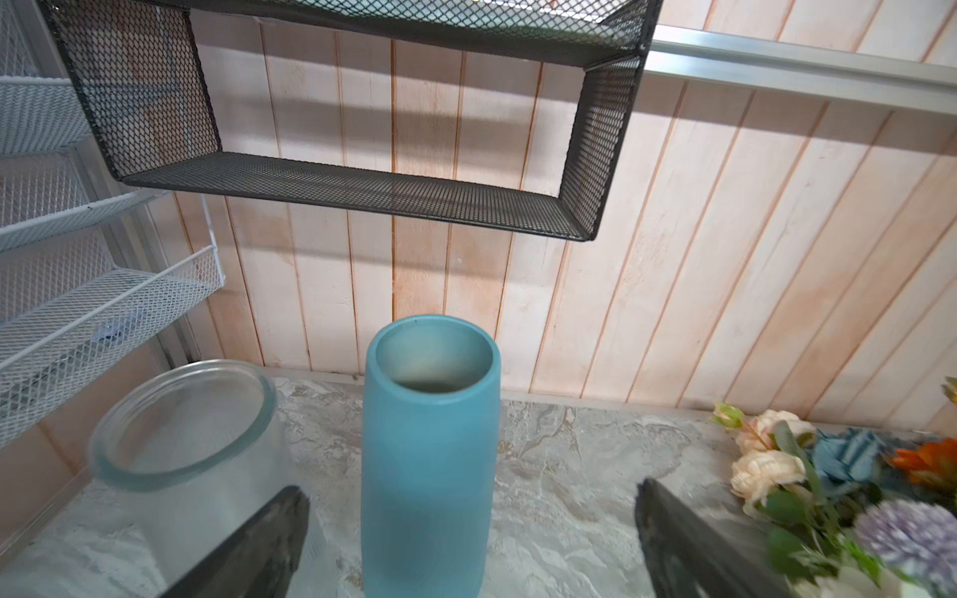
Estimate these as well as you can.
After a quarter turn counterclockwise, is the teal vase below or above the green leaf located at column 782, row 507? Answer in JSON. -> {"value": "below"}
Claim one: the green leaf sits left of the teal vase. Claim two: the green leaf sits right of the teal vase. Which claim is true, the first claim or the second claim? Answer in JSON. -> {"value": "the second claim"}
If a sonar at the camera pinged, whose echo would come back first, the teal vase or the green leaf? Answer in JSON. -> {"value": "the teal vase"}
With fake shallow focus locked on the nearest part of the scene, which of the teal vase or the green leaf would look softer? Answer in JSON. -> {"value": "the green leaf"}
